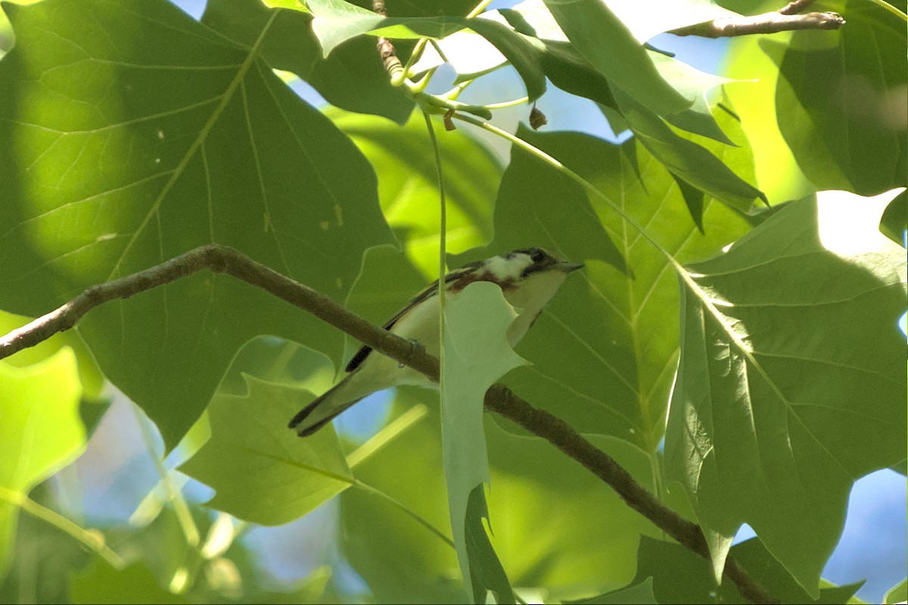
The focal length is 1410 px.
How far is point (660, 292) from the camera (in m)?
0.501
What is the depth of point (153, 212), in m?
0.485
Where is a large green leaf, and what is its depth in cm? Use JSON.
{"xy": [600, 295], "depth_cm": 50.6}
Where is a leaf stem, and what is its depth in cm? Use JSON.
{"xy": [441, 255], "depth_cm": 41.9}
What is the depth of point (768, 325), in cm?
41.6
